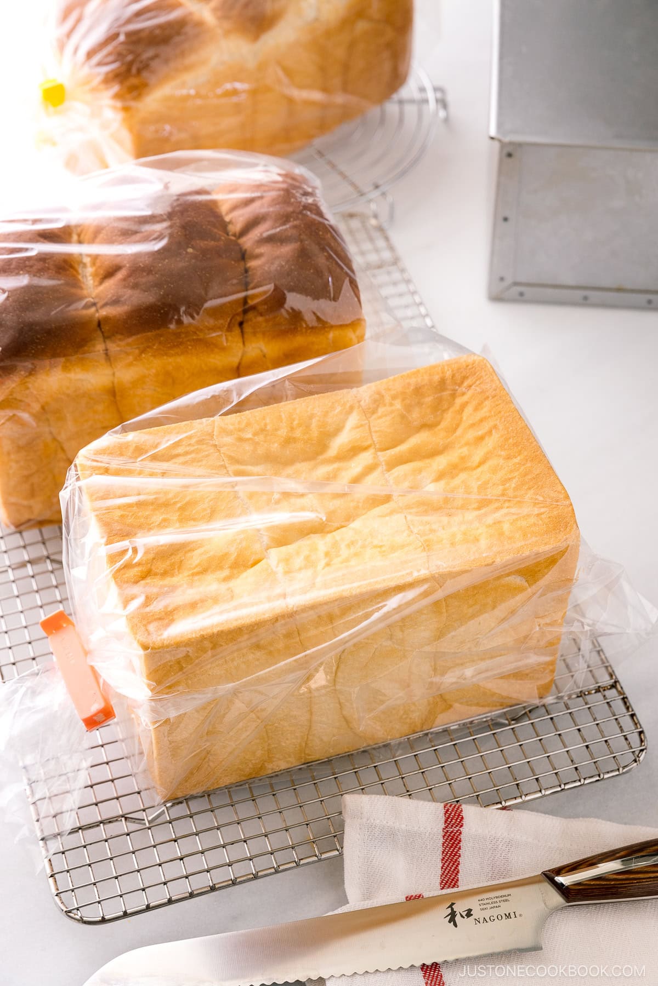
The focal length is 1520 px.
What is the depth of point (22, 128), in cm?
77.9
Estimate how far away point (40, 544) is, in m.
0.693
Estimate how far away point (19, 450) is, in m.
0.665
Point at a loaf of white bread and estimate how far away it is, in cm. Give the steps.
Position in the image: (324, 569)
Edge pixels: (80, 624), (573, 514)
Size in the image = √((573 − 80)² + (624 − 514)²) = 505 px
Actual size ≈ 19.5 cm
Distance = focal length × actual size / size in the image = 1520 × 19.5 / 505 = 58.7 cm
